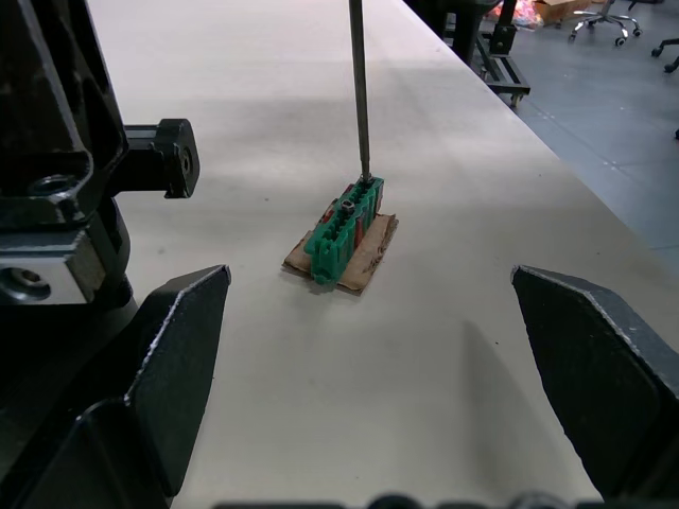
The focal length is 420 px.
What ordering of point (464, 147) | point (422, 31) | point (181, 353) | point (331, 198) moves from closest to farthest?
point (181, 353) < point (331, 198) < point (464, 147) < point (422, 31)

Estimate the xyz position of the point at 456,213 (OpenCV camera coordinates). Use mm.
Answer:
(48, -16, 167)

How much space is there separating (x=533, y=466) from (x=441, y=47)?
32.4 cm

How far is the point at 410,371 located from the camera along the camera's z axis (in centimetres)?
11.0

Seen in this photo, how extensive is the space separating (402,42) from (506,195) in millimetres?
218

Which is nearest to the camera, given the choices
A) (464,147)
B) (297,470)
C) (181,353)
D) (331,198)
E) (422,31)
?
(181,353)

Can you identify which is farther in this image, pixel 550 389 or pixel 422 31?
pixel 422 31

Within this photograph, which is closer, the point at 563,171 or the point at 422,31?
the point at 563,171

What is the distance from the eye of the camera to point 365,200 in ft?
0.46

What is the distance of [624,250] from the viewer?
15.2 cm

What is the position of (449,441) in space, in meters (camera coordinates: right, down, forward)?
(0.026, 0.045, 0.097)

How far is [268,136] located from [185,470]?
167 mm

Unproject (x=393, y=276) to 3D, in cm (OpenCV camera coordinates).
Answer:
(1.8, 0.8, 13.9)

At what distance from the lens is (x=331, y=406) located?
0.10 meters

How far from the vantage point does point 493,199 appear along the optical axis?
17.5 centimetres

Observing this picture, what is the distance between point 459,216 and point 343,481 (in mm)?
110

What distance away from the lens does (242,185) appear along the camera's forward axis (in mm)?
173

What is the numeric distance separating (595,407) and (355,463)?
0.168 feet

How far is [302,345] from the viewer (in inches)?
4.58

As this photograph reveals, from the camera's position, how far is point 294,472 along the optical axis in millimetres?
91

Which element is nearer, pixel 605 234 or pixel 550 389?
pixel 550 389

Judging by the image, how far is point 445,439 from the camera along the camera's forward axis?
9.7 centimetres
